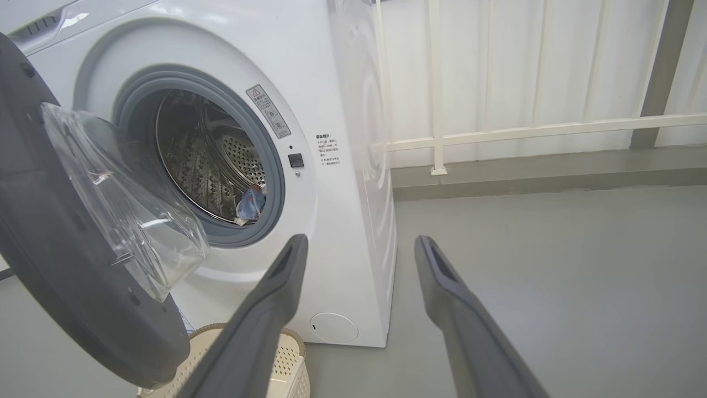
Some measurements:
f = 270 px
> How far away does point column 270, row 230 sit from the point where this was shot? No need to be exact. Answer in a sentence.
I'd say 507 mm.
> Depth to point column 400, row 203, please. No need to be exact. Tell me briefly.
Approximately 1163 mm.
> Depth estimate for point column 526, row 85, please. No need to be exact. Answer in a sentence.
It's roughly 1024 mm from the lens.
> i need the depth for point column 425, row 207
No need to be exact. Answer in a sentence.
The depth is 1098 mm.
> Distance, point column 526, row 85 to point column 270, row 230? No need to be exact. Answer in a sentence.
My estimate is 1101 mm.
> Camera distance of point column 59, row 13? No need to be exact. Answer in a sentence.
The camera is 382 mm from point column 59, row 13.
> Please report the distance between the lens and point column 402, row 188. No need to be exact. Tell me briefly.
Roughly 1148 mm.
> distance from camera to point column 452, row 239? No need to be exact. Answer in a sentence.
I'd estimate 891 mm.
